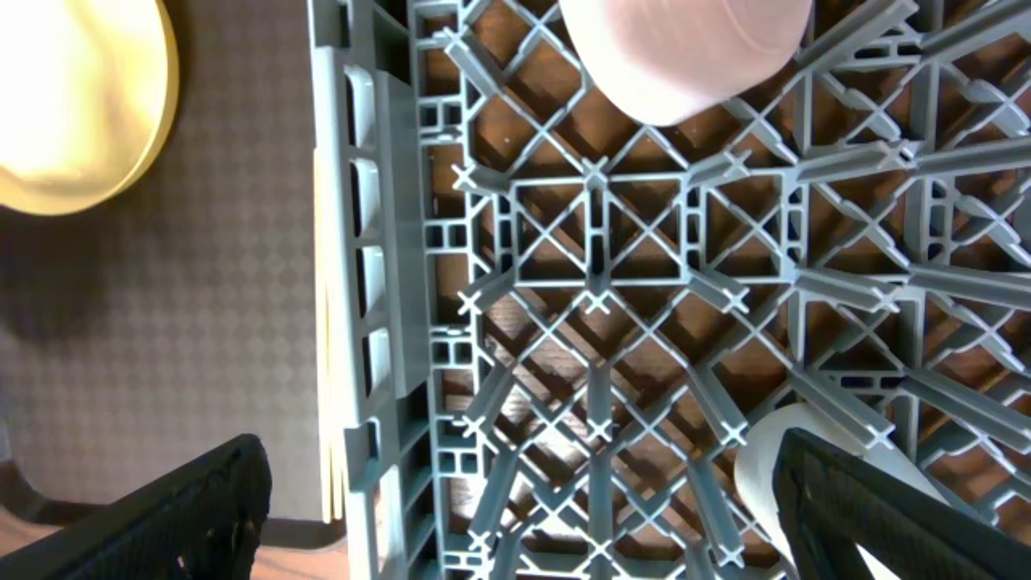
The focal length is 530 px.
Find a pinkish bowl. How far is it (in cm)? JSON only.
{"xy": [685, 47], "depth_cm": 18.1}
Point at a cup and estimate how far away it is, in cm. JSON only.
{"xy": [757, 463], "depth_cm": 26.1}
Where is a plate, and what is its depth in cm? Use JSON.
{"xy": [81, 97], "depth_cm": 32.9}
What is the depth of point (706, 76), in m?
0.19
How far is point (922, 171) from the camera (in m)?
0.25
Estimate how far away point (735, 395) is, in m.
0.29
